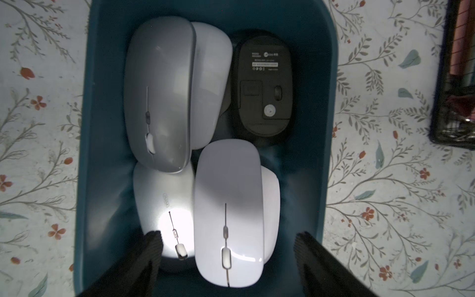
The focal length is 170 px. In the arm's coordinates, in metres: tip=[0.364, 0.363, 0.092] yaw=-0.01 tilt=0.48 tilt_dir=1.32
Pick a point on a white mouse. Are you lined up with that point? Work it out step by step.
White mouse: pixel (228, 205)
Where the gripper would land: (227, 217)
Error right in the image ≈ 0.001 m
Error up in the image ≈ 0.007 m
Image right, in the arm's axes = (cos(yaw), sin(yaw)) = (cos(-0.01), sin(-0.01)) = (1.000, -0.010)
Image up, in the arm's axes = (-sin(yaw), cos(yaw)) = (0.010, 1.000)
Move = error right * image right + error up * image up = 0.001 * (1.000, -0.010) + 0.007 * (0.010, 1.000) = (0.001, 0.007) m
Goal = tip + move = (0.364, 0.363) + (0.001, 0.007) = (0.365, 0.370) m
Distance to move = sqrt(0.001^2 + 0.007^2) = 0.007 m
Lined up (within 0.02 m)? 0.007 < 0.02, so yes
